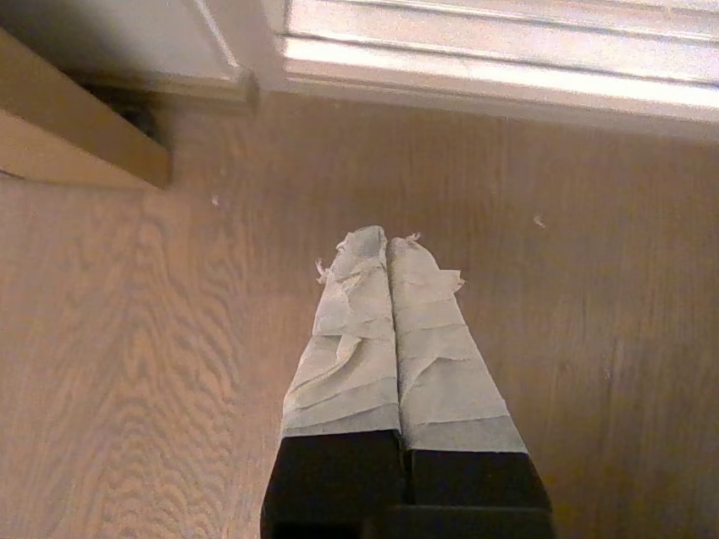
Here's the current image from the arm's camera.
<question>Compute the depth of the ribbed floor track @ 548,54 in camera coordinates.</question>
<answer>53.3 centimeters</answer>
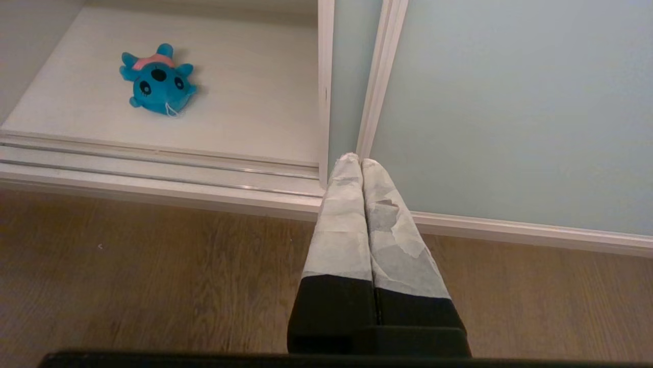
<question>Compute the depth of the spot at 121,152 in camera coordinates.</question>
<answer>70.6 centimeters</answer>
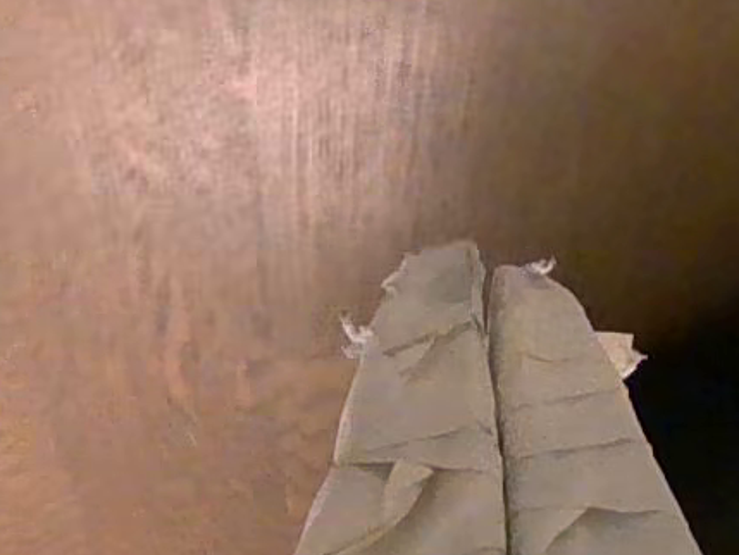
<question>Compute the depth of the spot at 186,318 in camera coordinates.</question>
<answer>59.4 centimeters</answer>
